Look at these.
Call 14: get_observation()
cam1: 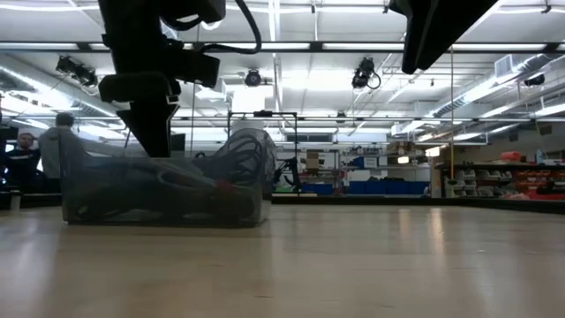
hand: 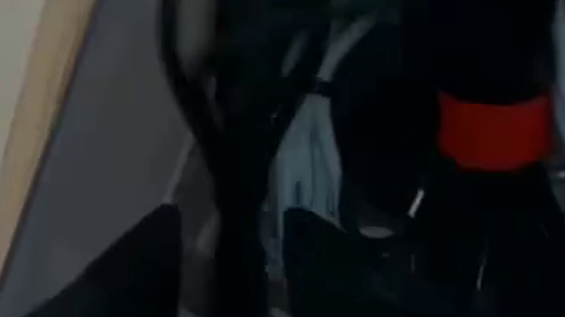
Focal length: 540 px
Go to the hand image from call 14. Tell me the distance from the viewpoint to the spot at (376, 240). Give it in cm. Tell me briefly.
It's roughly 13.7 centimeters from the lens.

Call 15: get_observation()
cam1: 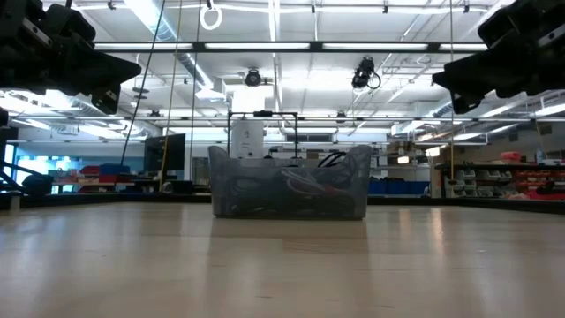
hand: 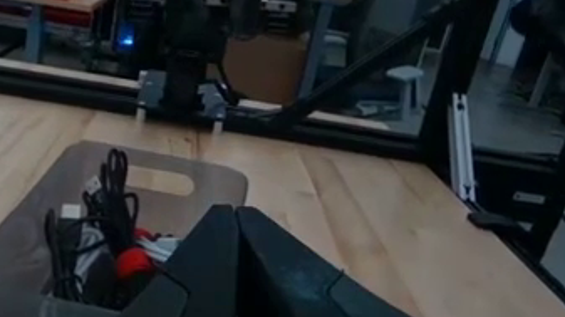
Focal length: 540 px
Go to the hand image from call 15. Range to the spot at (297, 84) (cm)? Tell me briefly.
Looks like 248.8 centimeters.

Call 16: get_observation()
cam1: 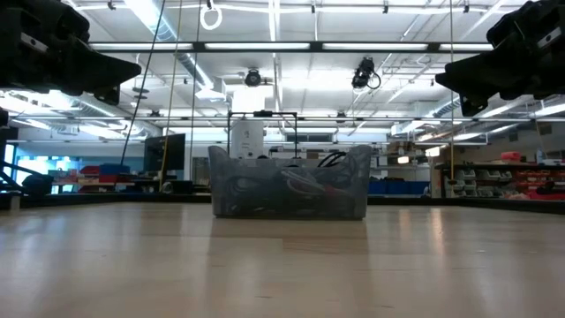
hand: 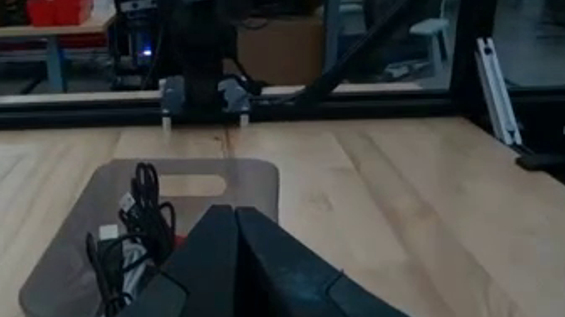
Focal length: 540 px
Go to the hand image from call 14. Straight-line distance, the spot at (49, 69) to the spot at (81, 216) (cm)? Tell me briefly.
I get 4.9 centimeters.

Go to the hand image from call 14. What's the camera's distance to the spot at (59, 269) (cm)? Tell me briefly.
Roughly 17.3 centimeters from the viewpoint.

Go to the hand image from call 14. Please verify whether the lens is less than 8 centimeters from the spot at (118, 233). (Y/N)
N

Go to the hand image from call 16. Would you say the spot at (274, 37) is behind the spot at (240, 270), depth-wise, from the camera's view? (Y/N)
Y

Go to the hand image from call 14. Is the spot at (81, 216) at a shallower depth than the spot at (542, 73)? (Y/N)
N

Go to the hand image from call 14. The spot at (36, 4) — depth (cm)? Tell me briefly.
I'd estimate 16.0 centimeters.

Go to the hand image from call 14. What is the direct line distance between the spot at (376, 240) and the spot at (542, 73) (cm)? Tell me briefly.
That's roughly 5.1 centimeters.

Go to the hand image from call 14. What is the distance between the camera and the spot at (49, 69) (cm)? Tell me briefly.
Depth: 16.3 centimeters.

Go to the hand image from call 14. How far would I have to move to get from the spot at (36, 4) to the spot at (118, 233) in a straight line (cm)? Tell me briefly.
approx 7.8 centimeters

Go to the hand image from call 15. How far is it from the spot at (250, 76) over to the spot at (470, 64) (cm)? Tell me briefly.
They're about 170.7 centimeters apart.

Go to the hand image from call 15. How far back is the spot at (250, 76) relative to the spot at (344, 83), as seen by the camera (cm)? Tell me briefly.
That's about 162.5 centimeters.

